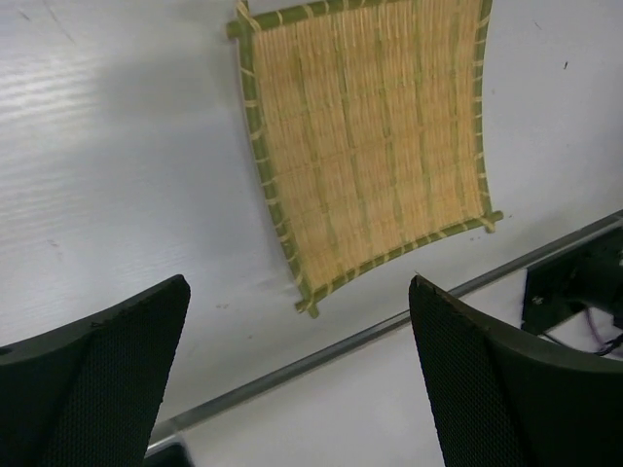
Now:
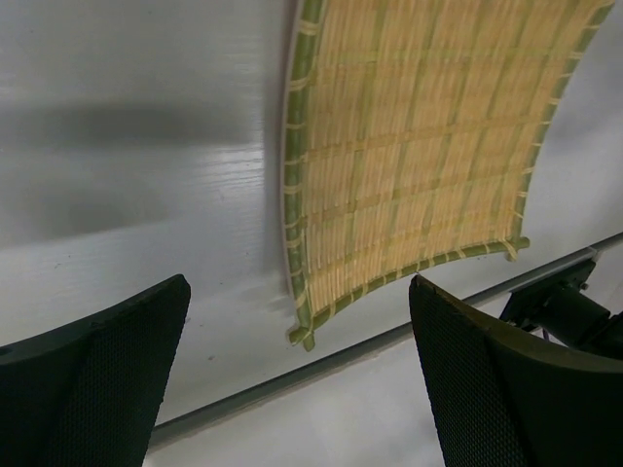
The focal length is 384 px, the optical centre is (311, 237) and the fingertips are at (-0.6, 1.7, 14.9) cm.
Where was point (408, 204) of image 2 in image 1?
[374, 200]
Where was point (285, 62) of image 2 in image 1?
[244, 123]
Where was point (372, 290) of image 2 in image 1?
[364, 272]
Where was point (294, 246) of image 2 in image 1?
[284, 240]
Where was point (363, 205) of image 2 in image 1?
[334, 206]
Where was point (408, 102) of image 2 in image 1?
[344, 129]
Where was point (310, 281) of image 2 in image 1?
[304, 265]
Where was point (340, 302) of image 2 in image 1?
[336, 281]
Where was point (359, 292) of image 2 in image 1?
[352, 274]
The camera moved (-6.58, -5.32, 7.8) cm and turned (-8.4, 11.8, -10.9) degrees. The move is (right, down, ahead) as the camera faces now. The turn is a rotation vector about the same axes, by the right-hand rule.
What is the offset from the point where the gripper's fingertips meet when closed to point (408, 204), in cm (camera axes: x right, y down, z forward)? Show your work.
In image 1: (374, 200)
Lens distortion: small
With the camera's turn undone = (374, 200) rotated by (8.4, -11.8, 10.9) degrees = (307, 148)
Parallax in x = 307 - 408 = -101 px
Pixels from centre = 307 - 311 = -4 px
Depth = (focal length * move right - pixels from centre * move ahead) / parallax = (384 * (-6.58) - (-4) * 7.8) / (-101) = (-2526.72 - (-31.2)) / (-101) = -2495.52 / (-101) = 24.7 cm
Right of the camera = (x - centre x) * depth / focal length = (408 - 311) * 24.7 / 384 = 6.2 cm
Down from the camera = (y - centre y) * depth / focal length = (204 - 237) * 24.7 / 384 = -2.1 cm
Offset = (right, down, depth) - fingertips = (6.2, -2.1, 24.7) - (-0.6, 1.7, 14.9) = (6.8, -3.8, 9.8) cm
Would closing now pinch that exact spot? no
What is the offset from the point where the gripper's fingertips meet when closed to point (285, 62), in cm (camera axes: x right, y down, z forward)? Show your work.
In image 1: (244, 123)
Lens distortion: small
With the camera's turn undone = (244, 123) rotated by (8.4, -11.8, 10.9) degrees = (184, 30)
Parallax in x = 184 - 285 = -101 px
Pixels from centre = 184 - 311 = -127 px
Depth = (focal length * move right - pixels from centre * move ahead) / parallax = (384 * (-6.58) - (-127) * 7.8) / (-101) = (-2526.72 - (-990.6)) / (-101) = -1536.12 / (-101) = 15.2 cm
Right of the camera = (x - centre x) * depth / focal length = (285 - 311) * 15.2 / 384 = -1.0 cm
Down from the camera = (y - centre y) * depth / focal length = (62 - 237) * 15.2 / 384 = -6.9 cm
Offset = (right, down, depth) - fingertips = (-1.0, -6.9, 15.2) - (-0.6, 1.7, 14.9) = (-0.4, -8.6, 0.3) cm
Would closing now pinch that exact spot? no
